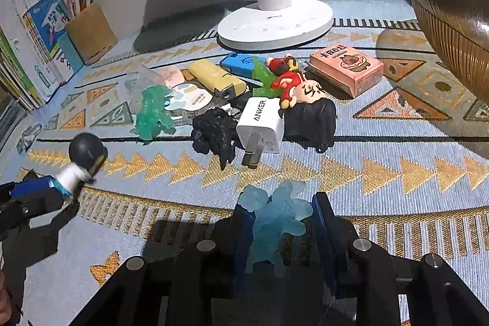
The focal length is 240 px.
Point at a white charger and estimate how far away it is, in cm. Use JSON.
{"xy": [261, 124], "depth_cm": 14.8}
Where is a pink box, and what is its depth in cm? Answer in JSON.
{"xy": [354, 72], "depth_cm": 18.2}
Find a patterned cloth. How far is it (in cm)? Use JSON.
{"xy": [427, 170], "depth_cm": 13.6}
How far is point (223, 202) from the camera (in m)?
0.146
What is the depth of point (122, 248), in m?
0.128
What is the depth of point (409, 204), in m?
0.125
